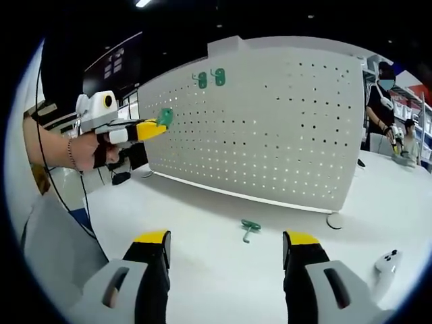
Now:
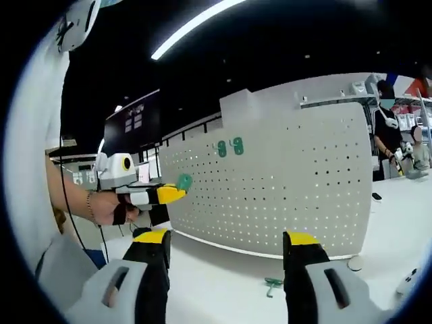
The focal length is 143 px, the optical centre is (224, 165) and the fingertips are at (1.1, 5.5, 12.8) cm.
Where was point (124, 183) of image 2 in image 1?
[104, 122]
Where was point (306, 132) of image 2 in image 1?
[295, 76]
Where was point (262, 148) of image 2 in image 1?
[246, 81]
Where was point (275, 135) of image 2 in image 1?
[261, 71]
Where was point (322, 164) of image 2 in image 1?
[310, 117]
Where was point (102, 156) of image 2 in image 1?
[83, 97]
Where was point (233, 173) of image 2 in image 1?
[214, 106]
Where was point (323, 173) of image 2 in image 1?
[310, 127]
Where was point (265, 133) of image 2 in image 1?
[250, 67]
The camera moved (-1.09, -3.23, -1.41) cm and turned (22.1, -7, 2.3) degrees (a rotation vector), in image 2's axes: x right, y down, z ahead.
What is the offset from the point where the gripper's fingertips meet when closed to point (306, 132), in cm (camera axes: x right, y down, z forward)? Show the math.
In image 1: (295, 76)
Lens distortion: too large to triangulate
Estimated depth ≈ 26.5 cm
Right of the camera ≈ 17.6 cm
Down from the camera ≈ -7.1 cm
Offset = (right, down, depth) - fingertips = (17.6, -7.1, 26.5) - (1.1, 5.5, 12.8) = (16.5, -12.6, 13.7) cm
Between the fingers? no
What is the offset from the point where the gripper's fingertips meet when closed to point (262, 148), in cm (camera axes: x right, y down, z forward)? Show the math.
In image 1: (246, 81)
Lens distortion: too large to triangulate
Estimated depth ≈ 32.6 cm
Right of the camera ≈ 9.1 cm
Down from the camera ≈ -4.1 cm
Offset = (right, down, depth) - fingertips = (9.1, -4.1, 32.6) - (1.1, 5.5, 12.8) = (8.0, -9.6, 19.8) cm
Between the fingers? no
